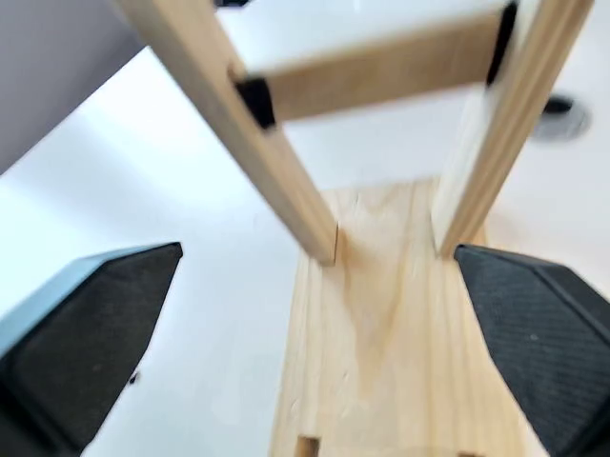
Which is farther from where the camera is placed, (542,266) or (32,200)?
(32,200)

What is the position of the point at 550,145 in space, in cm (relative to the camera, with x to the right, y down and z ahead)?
(17.5, -7.0, 21.1)

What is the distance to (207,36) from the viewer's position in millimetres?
98

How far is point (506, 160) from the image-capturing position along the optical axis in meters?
0.119

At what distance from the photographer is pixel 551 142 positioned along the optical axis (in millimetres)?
212

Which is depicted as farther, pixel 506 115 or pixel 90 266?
pixel 506 115

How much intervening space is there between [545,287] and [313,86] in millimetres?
93

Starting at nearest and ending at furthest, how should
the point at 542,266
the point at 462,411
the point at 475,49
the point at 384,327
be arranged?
the point at 542,266, the point at 475,49, the point at 462,411, the point at 384,327

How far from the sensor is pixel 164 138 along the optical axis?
38.3 centimetres

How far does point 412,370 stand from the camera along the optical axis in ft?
0.504

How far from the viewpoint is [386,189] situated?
0.213m

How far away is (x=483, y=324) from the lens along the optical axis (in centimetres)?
8.6

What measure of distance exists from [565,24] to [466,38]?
0.089 feet

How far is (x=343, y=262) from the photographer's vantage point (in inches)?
7.68

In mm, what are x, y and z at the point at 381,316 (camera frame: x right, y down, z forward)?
(42, 45, 171)

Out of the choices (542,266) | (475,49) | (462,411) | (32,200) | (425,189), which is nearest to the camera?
(542,266)

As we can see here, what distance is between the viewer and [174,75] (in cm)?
9.8

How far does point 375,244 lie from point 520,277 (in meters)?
0.125

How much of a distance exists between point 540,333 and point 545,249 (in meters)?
0.152

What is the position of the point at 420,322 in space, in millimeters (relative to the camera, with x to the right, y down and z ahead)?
(62, 46, 163)

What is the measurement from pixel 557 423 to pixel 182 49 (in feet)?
0.455

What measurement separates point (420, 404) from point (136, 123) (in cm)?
49.1

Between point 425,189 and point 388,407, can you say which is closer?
point 388,407
